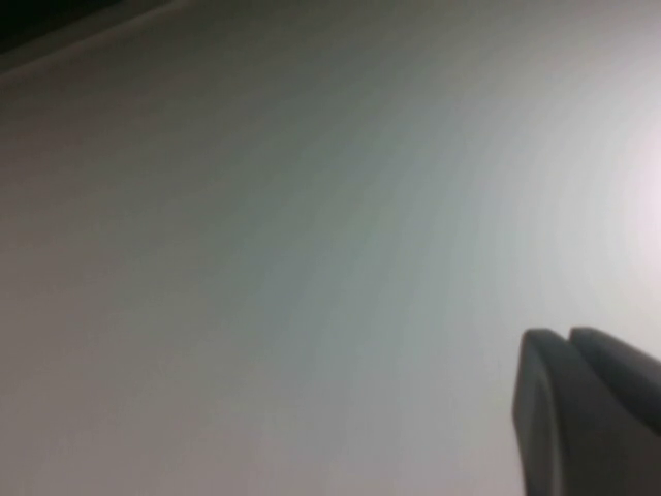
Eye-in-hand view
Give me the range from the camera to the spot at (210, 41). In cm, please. 95.2
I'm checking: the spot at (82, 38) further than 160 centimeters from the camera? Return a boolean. false
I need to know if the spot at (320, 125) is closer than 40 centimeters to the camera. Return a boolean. false
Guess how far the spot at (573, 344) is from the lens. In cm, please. 10.6
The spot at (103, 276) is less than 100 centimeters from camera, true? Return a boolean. true
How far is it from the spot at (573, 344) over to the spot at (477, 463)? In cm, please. 50.1
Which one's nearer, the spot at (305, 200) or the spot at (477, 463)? spot at (477, 463)
